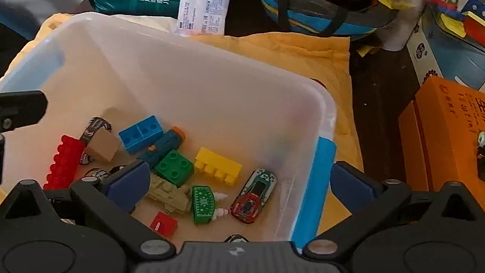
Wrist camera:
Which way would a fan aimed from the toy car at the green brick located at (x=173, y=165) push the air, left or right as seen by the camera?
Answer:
Left.
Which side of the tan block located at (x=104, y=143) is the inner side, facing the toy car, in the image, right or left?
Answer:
Right.
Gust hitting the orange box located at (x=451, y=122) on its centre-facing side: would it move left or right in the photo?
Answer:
Right.
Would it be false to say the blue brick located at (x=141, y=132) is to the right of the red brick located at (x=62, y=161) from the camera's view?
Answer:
No.
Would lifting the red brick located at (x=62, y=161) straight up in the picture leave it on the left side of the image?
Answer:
Yes.
